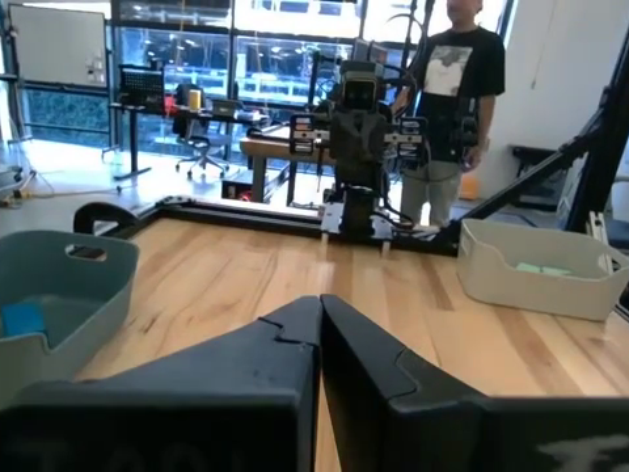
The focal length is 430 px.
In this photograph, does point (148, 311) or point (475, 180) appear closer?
point (148, 311)

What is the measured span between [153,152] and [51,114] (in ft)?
3.70

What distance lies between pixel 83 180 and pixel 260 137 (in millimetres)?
2556

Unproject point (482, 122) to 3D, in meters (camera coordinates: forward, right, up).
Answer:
(1.990, 0.755, 0.512)

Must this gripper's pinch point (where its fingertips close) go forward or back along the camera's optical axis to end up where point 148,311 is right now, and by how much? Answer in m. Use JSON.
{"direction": "forward", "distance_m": 0.353}

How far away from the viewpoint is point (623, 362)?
1.613 ft

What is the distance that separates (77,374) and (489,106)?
2.03 m

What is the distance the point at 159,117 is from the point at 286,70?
1355mm

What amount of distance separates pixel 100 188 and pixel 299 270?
3690mm

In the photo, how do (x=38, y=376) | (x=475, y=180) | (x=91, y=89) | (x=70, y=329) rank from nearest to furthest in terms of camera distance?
(x=38, y=376) < (x=70, y=329) < (x=91, y=89) < (x=475, y=180)

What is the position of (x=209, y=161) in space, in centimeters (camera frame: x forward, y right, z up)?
(416.3, -105.6, 73.6)

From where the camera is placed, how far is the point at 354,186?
0.75 metres

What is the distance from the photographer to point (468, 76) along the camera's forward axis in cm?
192.1

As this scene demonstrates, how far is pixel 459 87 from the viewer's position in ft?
6.36

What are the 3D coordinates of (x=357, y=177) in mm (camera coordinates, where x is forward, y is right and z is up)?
(733, 70, 99)

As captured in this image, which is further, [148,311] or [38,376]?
[148,311]

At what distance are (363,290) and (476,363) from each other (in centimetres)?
18.0

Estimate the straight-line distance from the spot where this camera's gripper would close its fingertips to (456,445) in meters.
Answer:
0.07

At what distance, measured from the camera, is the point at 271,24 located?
3898 mm

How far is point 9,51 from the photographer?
3.73 metres

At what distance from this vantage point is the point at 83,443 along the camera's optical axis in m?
0.03

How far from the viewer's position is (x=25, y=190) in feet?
11.39

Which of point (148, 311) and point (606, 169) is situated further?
point (606, 169)

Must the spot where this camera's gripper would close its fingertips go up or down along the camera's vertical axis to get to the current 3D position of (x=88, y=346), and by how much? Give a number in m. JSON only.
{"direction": "down", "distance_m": 0.076}

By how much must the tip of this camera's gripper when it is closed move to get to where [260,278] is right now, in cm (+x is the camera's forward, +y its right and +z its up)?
(47.4, -7.7, -3.9)

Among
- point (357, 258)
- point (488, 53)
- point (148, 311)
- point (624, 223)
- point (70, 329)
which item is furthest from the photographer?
point (624, 223)

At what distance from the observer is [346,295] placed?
0.56 m
